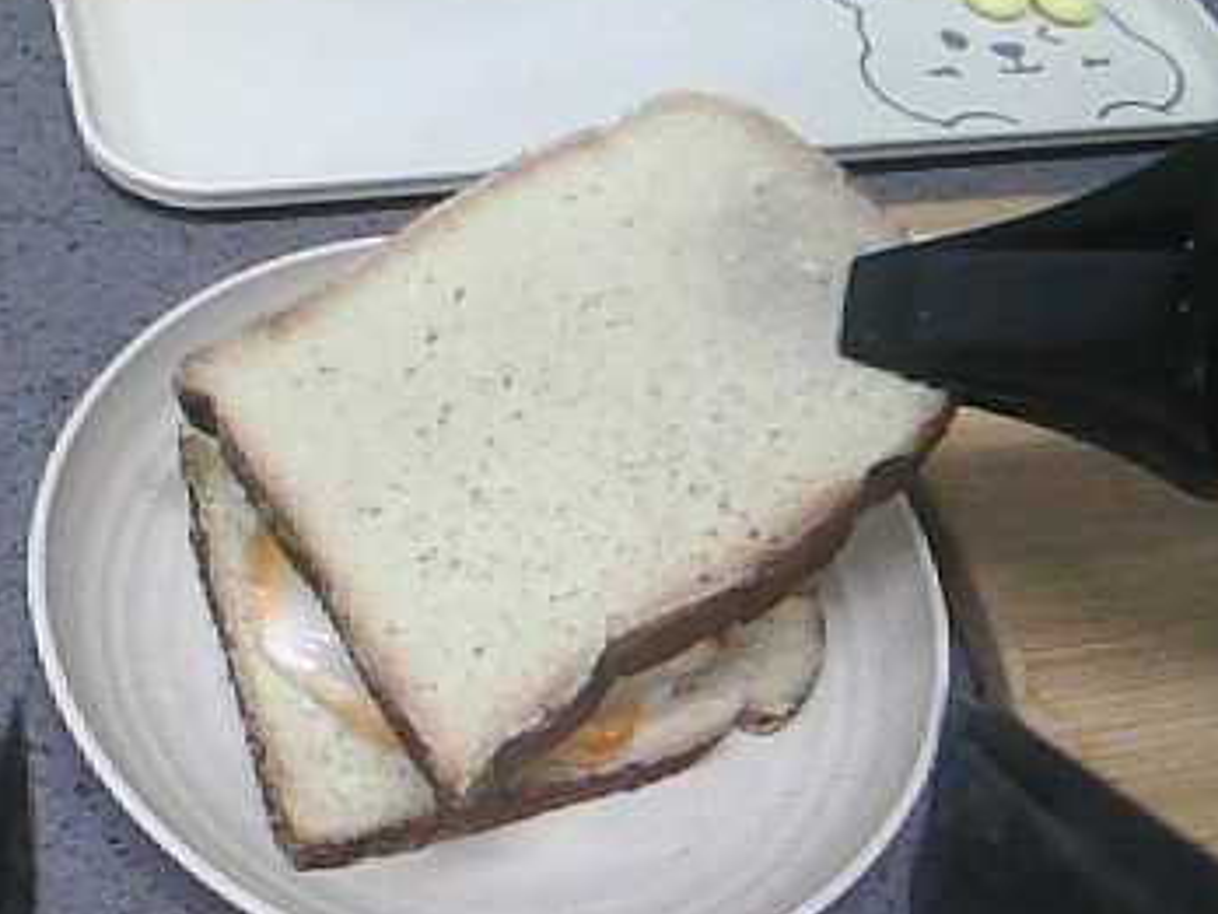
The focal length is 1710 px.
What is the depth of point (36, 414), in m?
0.409
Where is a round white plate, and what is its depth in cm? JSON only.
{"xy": [656, 884], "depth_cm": 34.8}
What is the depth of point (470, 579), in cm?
32.9
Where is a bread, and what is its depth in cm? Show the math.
Pixel: (572, 428)
Edges: (318, 590), (883, 220)
Size in the image = √((883 - 318)² + (590 - 220)²) = 675 px
Real size ≈ 14.0 cm
Depth = focal length × real size / size in the image = 1710 × 14.0 / 675 = 35.5 cm
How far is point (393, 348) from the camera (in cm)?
35.7
